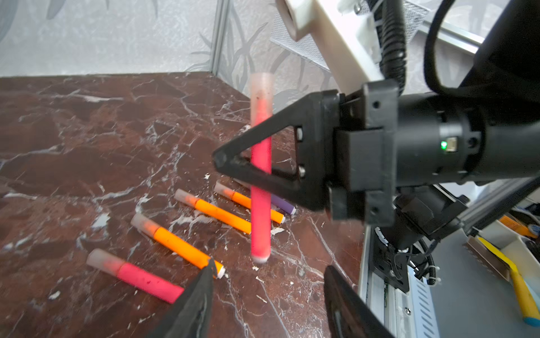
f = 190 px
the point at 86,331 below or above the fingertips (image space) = below
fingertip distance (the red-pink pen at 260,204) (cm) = 5.3
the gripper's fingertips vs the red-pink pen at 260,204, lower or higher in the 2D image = lower
